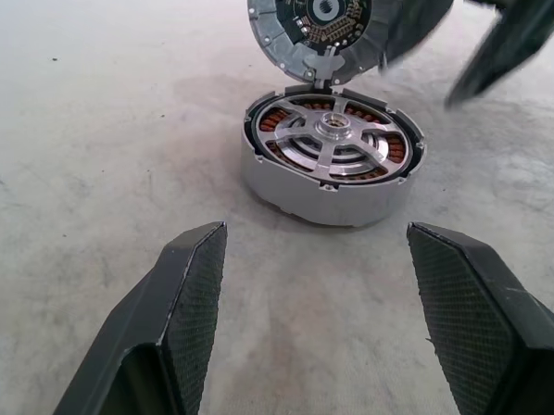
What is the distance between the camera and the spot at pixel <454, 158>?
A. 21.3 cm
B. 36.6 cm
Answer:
A
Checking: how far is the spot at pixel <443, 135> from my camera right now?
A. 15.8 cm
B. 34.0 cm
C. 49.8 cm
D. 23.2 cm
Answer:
D
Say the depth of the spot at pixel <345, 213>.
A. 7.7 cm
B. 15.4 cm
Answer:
B
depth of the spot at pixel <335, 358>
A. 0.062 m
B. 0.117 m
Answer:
B
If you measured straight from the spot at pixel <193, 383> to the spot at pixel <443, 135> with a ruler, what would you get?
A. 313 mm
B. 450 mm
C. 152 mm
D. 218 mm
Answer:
D
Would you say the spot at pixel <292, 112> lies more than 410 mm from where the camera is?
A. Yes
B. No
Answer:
B
